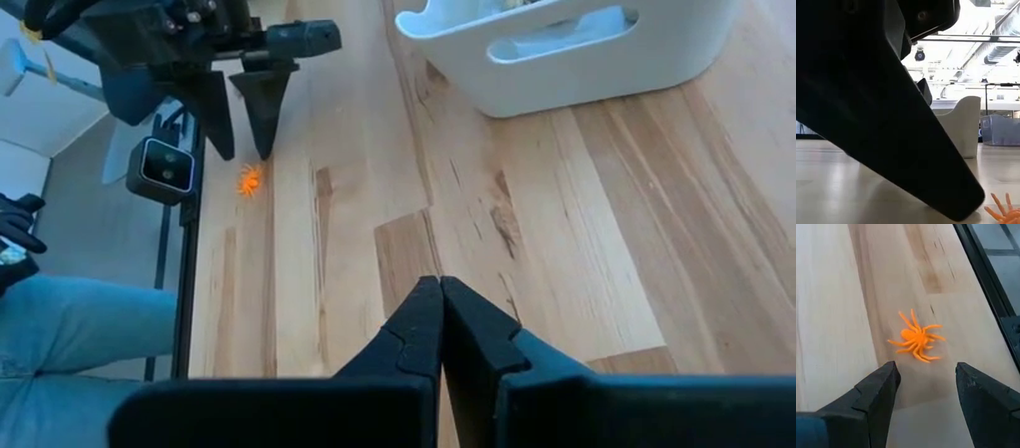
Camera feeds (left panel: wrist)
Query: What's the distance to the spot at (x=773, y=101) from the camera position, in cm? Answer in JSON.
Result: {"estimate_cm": 17.1}
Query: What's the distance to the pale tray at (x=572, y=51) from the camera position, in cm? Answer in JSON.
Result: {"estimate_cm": 17.2}
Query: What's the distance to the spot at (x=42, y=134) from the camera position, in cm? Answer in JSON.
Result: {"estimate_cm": 284.0}
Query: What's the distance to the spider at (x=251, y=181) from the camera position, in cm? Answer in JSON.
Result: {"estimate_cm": 34.4}
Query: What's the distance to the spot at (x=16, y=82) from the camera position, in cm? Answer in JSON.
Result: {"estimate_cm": 121.2}
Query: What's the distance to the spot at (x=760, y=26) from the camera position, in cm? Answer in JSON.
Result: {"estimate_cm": 18.2}
